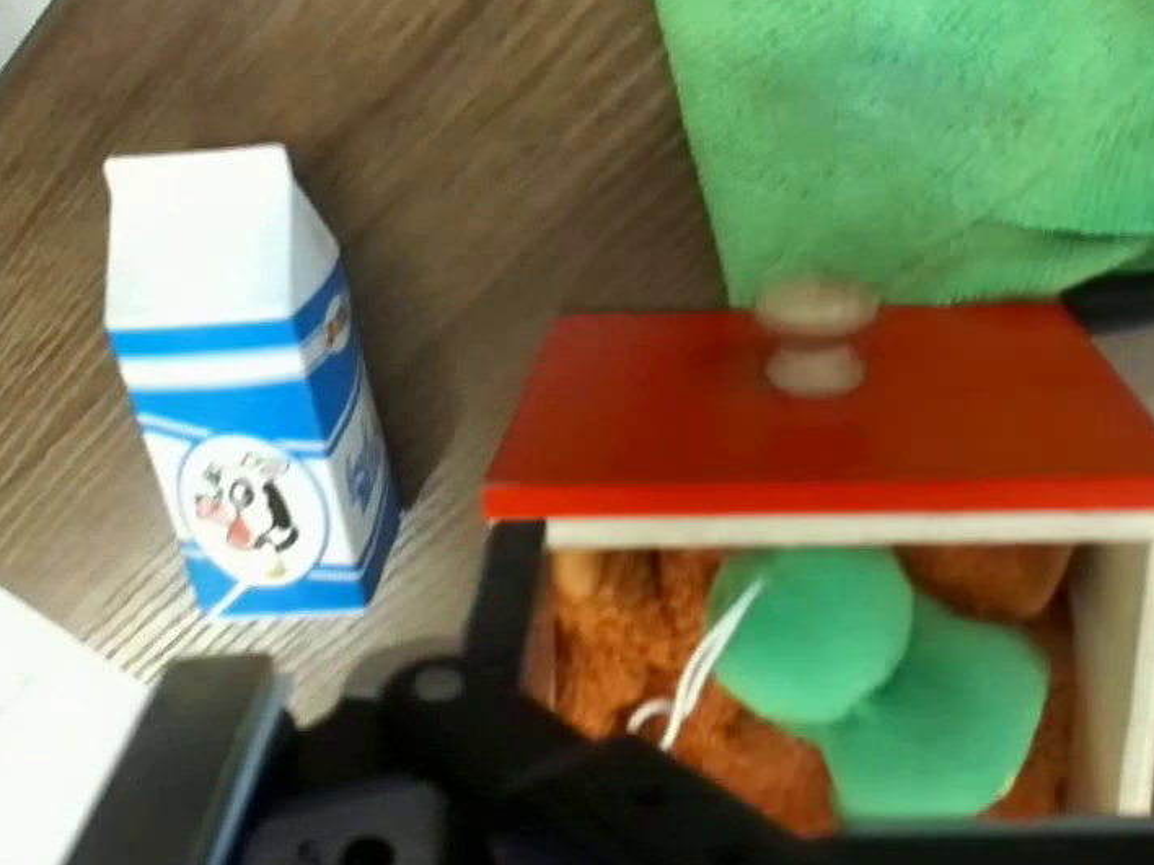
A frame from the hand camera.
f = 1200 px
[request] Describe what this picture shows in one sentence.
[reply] A blue and white carton with a cartoon face stands on a wood-grain surface beside an open, red-fronted drawer holding soft green and brown things, with a green cloth behind it and black gripper parts in the foreground.
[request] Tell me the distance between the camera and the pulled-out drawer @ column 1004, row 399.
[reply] 0.217 meters.
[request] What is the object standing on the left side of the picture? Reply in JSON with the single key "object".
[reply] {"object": "milk carton"}
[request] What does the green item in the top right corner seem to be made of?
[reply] Soft, fuzzy fabric
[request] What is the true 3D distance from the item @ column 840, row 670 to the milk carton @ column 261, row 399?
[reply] 0.131 meters.
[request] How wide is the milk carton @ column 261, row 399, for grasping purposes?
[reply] 0.048 meters.
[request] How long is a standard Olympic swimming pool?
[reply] 50 metres
